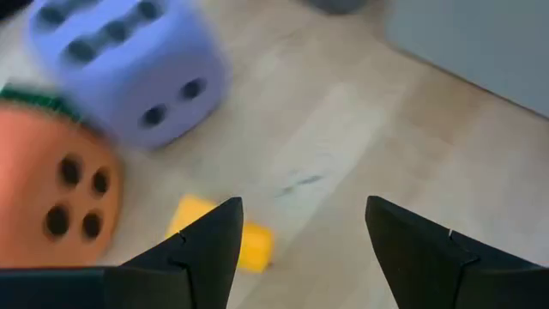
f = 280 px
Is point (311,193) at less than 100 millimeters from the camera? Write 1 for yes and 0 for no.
0
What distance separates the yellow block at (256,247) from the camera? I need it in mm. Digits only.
161
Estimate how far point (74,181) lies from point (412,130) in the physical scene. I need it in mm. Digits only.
221
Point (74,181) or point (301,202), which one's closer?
point (74,181)
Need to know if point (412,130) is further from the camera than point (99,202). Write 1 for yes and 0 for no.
1
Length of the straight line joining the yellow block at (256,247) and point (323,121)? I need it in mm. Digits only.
105
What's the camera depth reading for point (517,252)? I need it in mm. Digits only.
181
